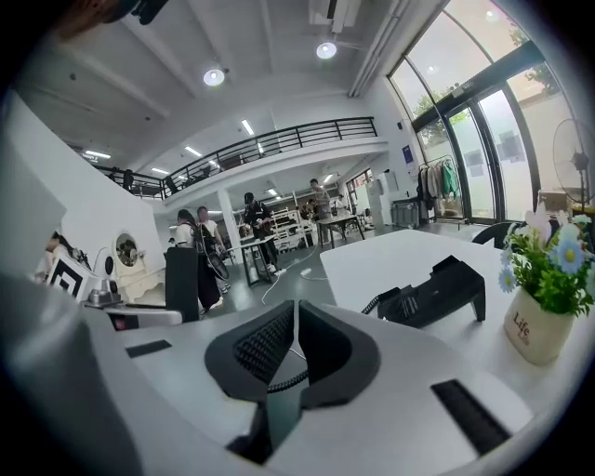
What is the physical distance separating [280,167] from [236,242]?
2.497 metres

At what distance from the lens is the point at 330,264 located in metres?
0.609

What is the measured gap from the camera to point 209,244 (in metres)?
1.881

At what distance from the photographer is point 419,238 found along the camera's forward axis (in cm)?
55.8

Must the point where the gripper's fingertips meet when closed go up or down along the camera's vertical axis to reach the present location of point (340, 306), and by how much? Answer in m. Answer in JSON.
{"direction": "down", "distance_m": 0.129}

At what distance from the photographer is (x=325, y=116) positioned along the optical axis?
12.424 feet

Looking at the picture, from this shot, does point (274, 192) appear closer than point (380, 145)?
No

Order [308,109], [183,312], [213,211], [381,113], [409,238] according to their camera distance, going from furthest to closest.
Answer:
[213,211] > [308,109] > [381,113] > [409,238] > [183,312]

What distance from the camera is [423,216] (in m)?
2.894

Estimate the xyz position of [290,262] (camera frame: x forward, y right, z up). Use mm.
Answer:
(3108, -161, -663)

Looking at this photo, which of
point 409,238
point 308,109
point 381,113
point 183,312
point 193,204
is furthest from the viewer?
point 193,204

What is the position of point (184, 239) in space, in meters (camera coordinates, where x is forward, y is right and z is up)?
(1.598, -1.520, -0.086)

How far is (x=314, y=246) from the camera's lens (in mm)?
3917

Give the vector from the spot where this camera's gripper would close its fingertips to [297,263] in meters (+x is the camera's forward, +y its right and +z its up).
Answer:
(2.856, -0.008, -0.598)

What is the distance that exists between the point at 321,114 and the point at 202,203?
5.220 m

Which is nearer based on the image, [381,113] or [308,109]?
[381,113]

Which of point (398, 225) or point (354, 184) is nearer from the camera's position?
point (398, 225)

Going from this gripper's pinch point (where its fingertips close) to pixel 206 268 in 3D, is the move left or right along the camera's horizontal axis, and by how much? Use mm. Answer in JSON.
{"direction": "left", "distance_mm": 1336}

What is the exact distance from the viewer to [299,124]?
385.2 cm

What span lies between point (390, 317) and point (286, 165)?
410.4 cm

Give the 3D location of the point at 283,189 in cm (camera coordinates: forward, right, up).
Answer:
(536.1, -57.2, 171.9)

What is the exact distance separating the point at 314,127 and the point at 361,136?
1.539 m

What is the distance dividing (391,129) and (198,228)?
5.304 meters

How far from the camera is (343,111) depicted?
3.745 metres

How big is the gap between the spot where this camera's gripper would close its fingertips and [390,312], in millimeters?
220

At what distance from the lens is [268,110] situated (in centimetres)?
402.0

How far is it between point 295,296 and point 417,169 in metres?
4.085
